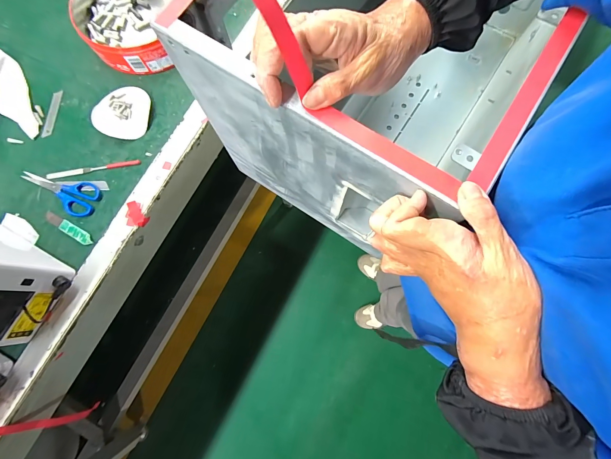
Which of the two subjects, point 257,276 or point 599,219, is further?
point 257,276

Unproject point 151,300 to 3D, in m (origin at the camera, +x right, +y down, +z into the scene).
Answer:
(-0.620, 0.283, 1.187)

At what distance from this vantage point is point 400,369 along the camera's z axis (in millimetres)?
1179

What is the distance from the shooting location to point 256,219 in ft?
3.963

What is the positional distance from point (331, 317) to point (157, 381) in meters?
0.701

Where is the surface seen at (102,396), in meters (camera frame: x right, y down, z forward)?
(-0.719, 0.592, 1.049)

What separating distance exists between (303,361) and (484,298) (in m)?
1.115

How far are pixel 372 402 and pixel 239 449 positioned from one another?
1.746ft

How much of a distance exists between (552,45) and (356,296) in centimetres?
106.7

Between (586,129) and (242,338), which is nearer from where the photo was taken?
(586,129)

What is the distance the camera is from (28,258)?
506mm

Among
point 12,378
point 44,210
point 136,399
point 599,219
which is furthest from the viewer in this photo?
point 136,399

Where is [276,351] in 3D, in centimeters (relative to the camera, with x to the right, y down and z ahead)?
(-11.7, 49.3, 119.3)

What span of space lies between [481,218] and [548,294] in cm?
6.3

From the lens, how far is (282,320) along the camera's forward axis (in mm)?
1199

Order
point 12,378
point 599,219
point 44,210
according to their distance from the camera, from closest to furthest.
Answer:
point 599,219 → point 12,378 → point 44,210

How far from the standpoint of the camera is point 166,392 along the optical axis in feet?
3.673

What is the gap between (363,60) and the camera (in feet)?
0.706

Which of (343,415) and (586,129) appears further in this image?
(343,415)

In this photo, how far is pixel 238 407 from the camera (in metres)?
1.130

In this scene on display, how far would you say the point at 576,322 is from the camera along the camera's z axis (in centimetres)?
17.6

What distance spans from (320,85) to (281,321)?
109.9 centimetres

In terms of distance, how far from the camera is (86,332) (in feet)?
1.785
